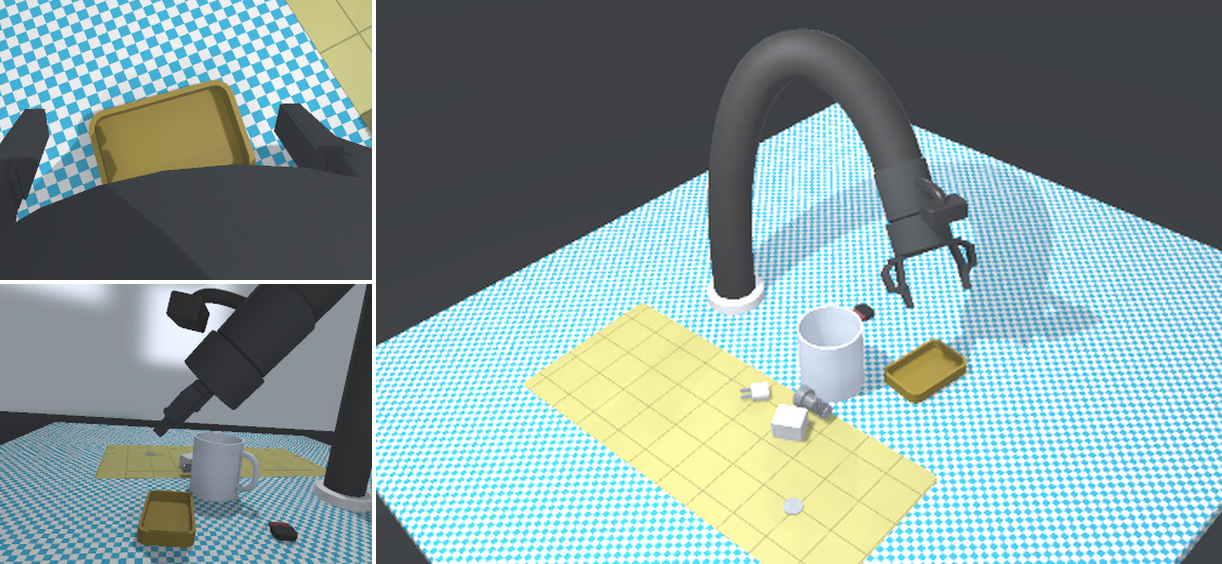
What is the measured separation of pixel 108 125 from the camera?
0.241 meters

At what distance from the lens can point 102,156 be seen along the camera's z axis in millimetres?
238

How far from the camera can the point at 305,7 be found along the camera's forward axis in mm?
273

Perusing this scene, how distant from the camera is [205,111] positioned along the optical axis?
25.3 centimetres

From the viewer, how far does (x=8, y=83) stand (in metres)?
0.234

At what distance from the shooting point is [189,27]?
0.258 metres

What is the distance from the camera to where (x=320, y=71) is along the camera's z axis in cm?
27.2

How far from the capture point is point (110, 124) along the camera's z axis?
0.242m

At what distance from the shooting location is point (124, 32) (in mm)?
250
